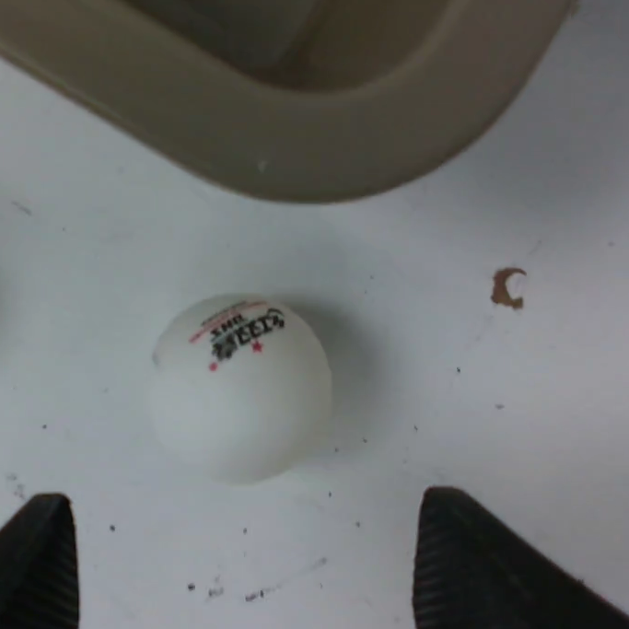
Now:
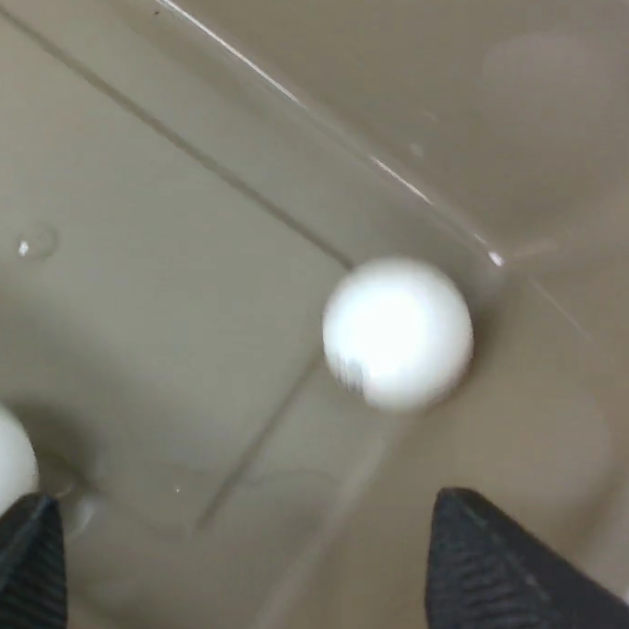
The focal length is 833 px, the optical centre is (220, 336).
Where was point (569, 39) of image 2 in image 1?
out of view
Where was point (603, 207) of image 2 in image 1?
out of view
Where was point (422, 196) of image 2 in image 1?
out of view
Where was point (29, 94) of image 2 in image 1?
out of view
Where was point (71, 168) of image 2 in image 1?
out of view
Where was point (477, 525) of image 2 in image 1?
on the gripper
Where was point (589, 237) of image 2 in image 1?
out of view
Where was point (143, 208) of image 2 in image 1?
out of view
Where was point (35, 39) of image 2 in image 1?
out of view
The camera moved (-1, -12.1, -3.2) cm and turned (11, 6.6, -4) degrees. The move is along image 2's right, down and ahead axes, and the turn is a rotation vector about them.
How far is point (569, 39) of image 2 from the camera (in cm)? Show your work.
In image 1: out of view, so can't triangulate
Depth ≈ 18.3 cm
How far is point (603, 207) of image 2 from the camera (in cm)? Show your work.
In image 1: out of view, so can't triangulate
Depth ≈ 22.1 cm
